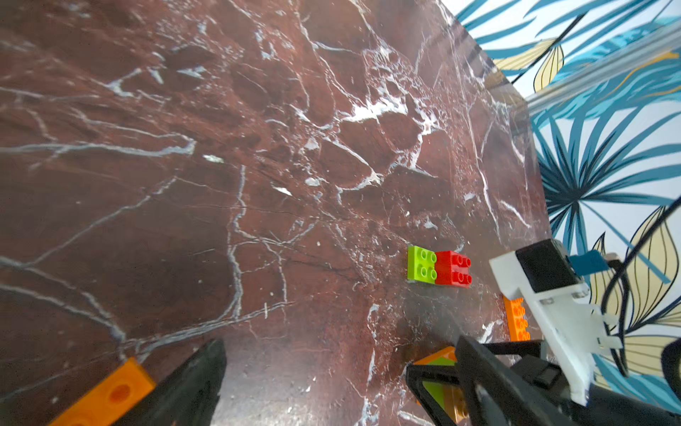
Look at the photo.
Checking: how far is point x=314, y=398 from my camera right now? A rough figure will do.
Point x=314, y=398 sits about 0.16 metres away.
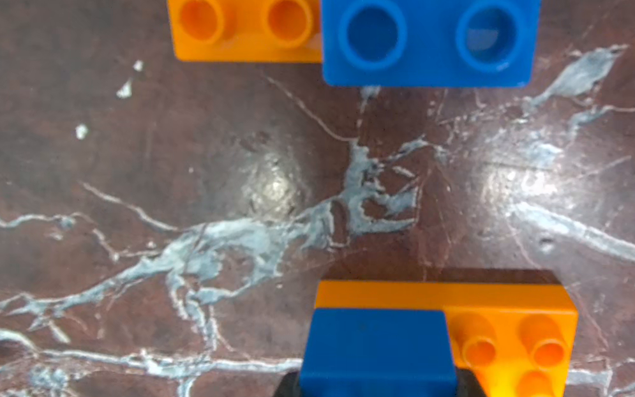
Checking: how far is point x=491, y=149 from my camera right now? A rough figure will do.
Point x=491, y=149 sits about 0.09 metres away.
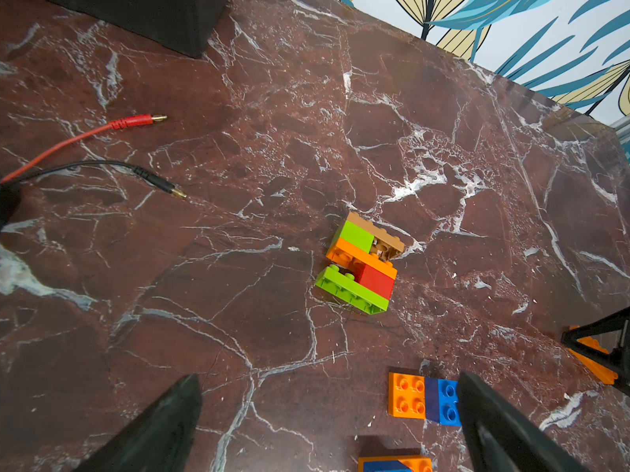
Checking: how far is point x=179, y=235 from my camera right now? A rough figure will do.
Point x=179, y=235 sits about 0.23 metres away.
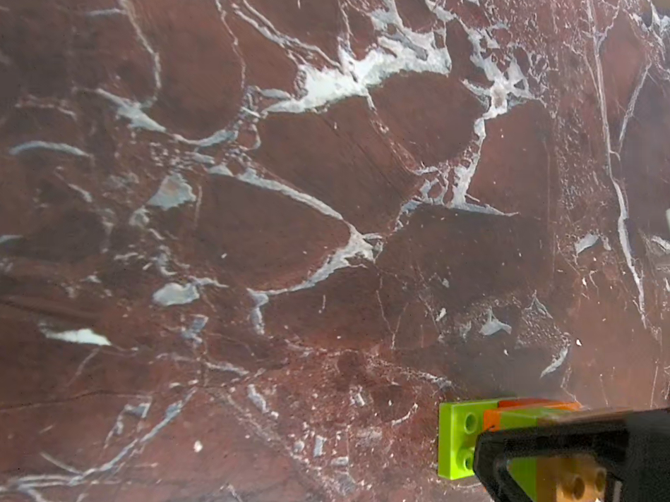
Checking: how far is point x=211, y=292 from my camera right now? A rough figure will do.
Point x=211, y=292 sits about 0.18 metres away.
